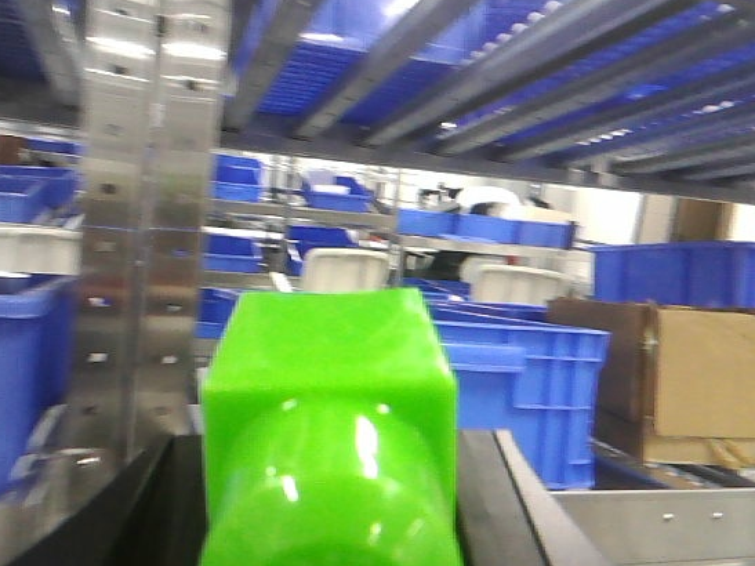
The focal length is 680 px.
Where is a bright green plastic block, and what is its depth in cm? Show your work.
Position in the image: (326, 383)
Opposite edges: (204, 465), (456, 465)
Size in pixels = 456 - 204 = 252 px
Physical size ≈ 3.2 cm
Depth = focal length × physical size / size in pixels = 680 × 3.2 / 252 = 8.6 cm
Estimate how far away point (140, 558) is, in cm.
9.1
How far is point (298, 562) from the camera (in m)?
0.073
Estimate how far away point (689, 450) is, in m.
0.803
